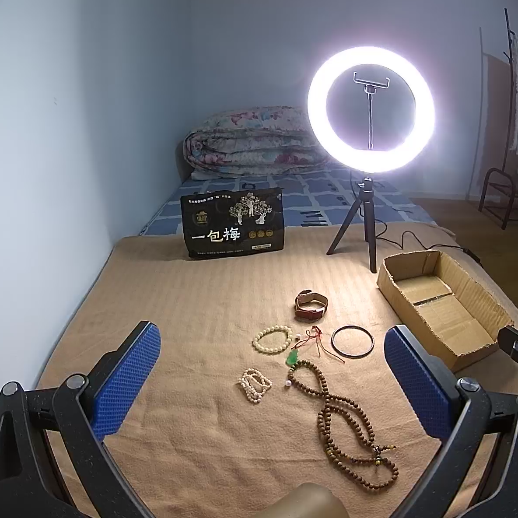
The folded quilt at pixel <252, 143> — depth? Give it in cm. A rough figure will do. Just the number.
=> 119
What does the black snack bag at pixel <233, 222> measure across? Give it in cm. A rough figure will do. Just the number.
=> 15
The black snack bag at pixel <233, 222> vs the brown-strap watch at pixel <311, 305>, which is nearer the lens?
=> brown-strap watch
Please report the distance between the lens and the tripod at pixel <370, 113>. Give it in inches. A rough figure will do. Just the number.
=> 18
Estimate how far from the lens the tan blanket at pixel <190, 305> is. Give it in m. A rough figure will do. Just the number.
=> 0.49
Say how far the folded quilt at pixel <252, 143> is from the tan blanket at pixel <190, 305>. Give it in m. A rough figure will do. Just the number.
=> 0.93
